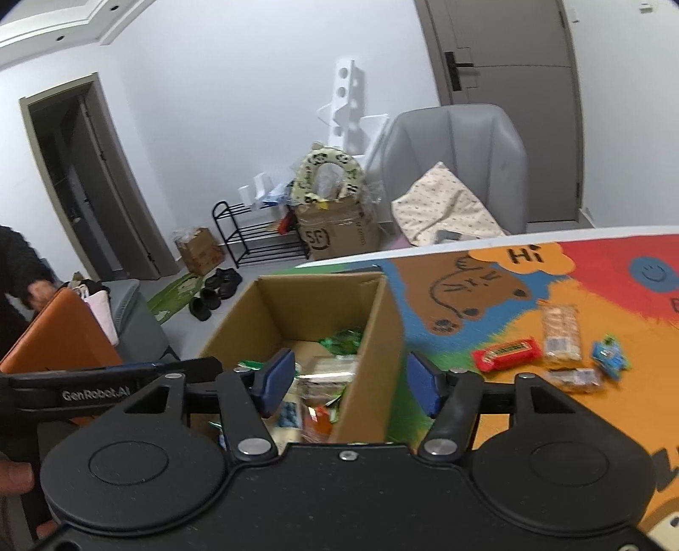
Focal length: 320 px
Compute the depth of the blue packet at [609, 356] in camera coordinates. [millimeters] Roughly 214 mm.
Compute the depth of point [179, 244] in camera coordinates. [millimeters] Roughly 2280 mm.
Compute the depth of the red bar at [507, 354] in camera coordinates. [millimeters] Roughly 269 mm.
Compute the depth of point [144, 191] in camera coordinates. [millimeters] Roughly 2167 mm.
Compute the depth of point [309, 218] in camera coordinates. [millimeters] Roughly 1759 mm.
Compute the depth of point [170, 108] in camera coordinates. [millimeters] Roughly 1797 mm.
